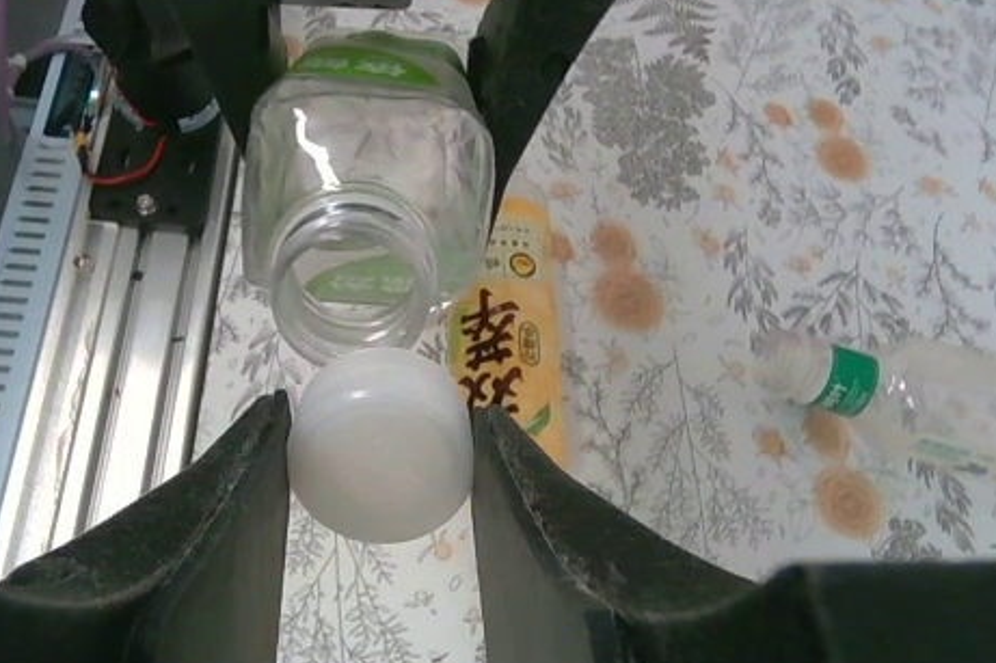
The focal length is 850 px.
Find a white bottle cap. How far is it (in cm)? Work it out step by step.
Position in the image: (381, 441)
Edges: (380, 348), (380, 543)
Apparent size = 543 - 348 = 195 px
Physical size ~ 3.4 cm
Distance = focal length * physical size / apparent size = 850 * 3.4 / 195 = 14.8 cm
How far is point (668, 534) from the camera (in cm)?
47.4
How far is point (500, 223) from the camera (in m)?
0.480
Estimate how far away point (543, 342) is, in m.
0.452
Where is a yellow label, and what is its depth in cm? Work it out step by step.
Position in the image: (502, 348)
Edges: (448, 335), (556, 329)
Apparent size = sqrt((556 - 448)**2 + (335 - 329)**2) = 108 px
Physical size ~ 5.8 cm
Distance = focal length * physical size / apparent size = 850 * 5.8 / 108 = 45.6 cm
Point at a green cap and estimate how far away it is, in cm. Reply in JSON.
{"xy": [852, 381], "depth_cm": 47.5}
